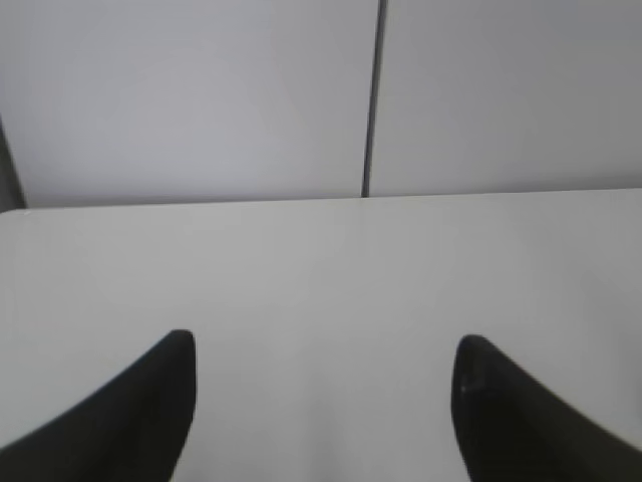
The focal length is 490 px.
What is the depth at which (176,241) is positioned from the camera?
0.45 metres

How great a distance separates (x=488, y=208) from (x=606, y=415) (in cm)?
24.9

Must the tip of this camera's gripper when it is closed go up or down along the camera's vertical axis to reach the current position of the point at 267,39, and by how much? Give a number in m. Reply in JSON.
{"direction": "up", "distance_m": 0.203}

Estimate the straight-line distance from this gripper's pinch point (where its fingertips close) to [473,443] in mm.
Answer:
36

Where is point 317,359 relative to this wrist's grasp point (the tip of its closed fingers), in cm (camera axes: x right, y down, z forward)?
(-0.7, 5.8, 21.5)

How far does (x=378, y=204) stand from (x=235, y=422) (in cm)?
28.9

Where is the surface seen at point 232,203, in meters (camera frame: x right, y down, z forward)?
(-0.095, -0.025, 0.507)

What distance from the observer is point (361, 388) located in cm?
31.6

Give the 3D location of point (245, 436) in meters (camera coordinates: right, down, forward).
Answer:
(-0.045, 0.120, 0.284)

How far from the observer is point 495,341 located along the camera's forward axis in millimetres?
359

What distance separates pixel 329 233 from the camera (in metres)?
0.47

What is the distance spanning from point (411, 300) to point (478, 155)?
0.765ft

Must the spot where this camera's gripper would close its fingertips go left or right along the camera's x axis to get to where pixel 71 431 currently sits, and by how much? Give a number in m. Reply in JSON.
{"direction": "left", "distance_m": 0.040}

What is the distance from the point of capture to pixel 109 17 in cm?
42.2

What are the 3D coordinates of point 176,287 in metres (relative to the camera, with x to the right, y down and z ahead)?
(-0.118, 0.048, 0.393)

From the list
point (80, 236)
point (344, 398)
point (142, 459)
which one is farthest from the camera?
point (80, 236)

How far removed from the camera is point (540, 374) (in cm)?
33.9

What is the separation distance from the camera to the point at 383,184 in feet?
1.81

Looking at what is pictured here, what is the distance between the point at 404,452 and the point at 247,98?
34.2 cm

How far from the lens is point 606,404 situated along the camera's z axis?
0.32m

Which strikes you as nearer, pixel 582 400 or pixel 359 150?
pixel 582 400

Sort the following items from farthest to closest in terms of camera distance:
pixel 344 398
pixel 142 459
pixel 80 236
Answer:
1. pixel 80 236
2. pixel 344 398
3. pixel 142 459

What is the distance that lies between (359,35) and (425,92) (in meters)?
0.09

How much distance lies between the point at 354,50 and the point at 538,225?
0.25 meters

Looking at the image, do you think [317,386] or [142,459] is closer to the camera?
[142,459]

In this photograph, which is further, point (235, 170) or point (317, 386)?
point (235, 170)

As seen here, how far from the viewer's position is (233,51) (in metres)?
0.45
